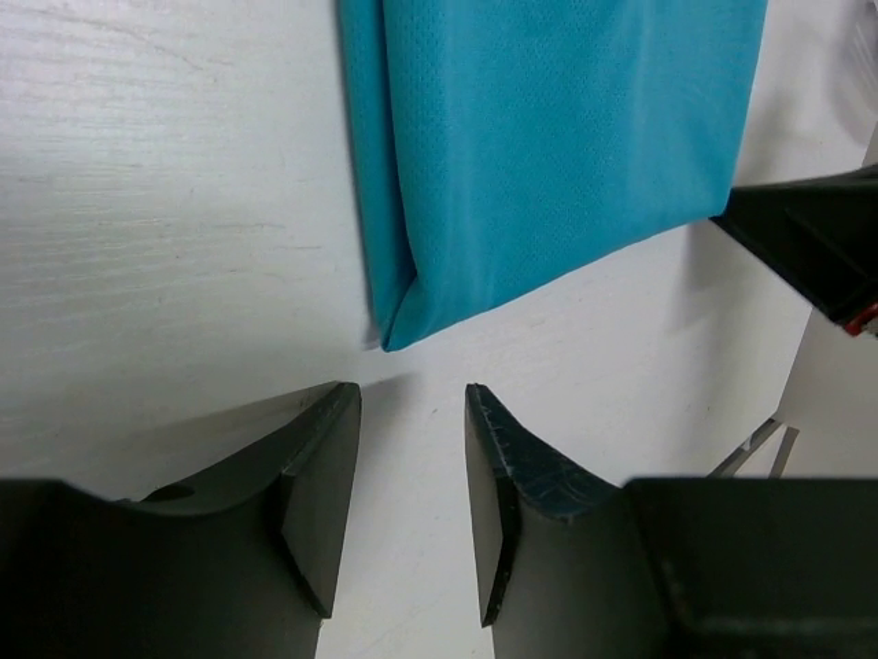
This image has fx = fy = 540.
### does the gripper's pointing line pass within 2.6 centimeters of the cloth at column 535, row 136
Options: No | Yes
No

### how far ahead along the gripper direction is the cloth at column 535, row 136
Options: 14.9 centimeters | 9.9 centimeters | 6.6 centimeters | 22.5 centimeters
6.6 centimeters

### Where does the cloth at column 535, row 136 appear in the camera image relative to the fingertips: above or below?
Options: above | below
above

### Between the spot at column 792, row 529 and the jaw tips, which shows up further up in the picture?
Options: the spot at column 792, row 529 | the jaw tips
the jaw tips

